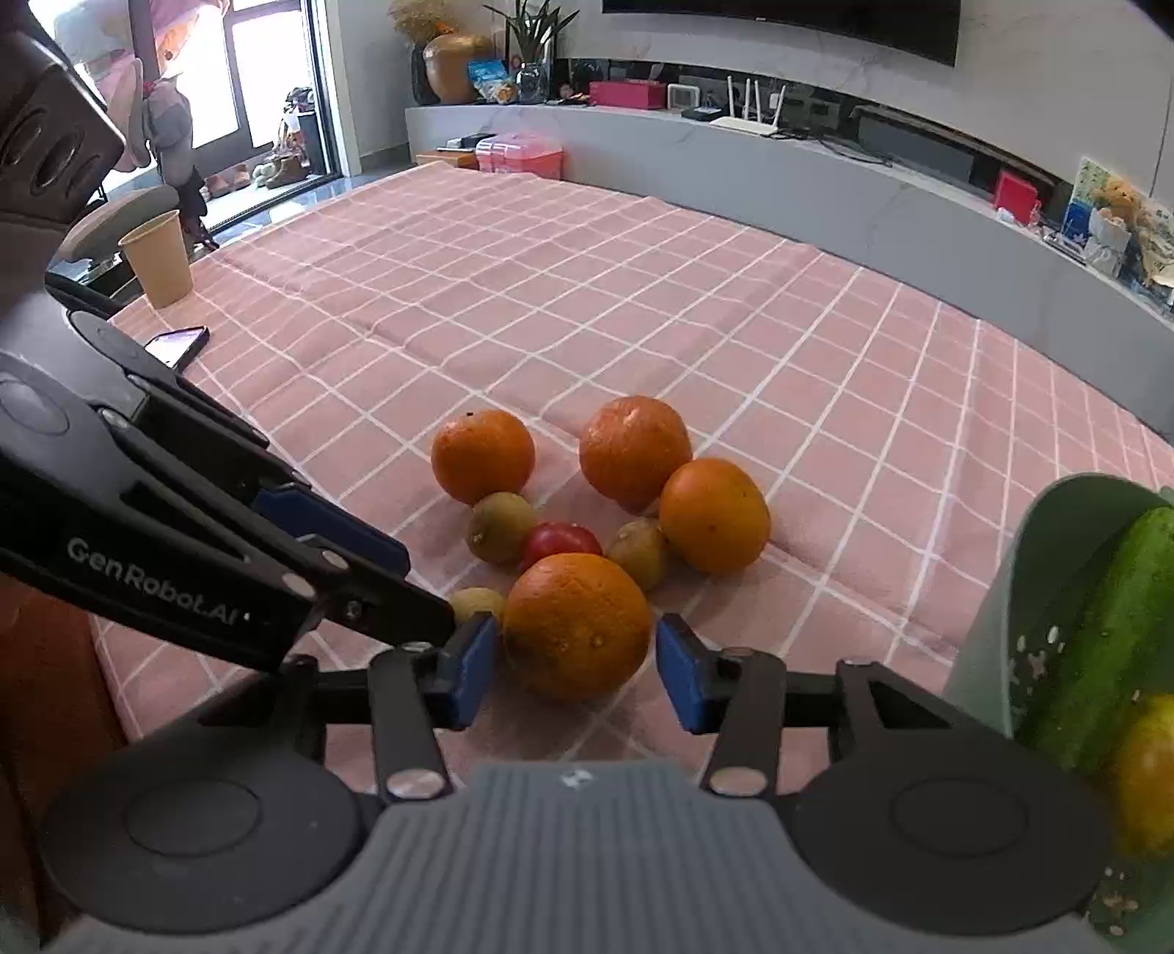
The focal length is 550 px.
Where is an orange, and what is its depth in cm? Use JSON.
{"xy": [577, 621], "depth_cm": 15.2}
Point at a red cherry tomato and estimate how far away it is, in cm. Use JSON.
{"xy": [548, 538], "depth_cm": 19.7}
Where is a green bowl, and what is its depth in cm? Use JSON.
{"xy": [1033, 571], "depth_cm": 14.8}
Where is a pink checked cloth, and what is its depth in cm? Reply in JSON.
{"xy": [899, 432], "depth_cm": 26.7}
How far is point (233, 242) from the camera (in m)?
0.53
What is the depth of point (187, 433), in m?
0.13
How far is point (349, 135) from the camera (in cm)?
206.0
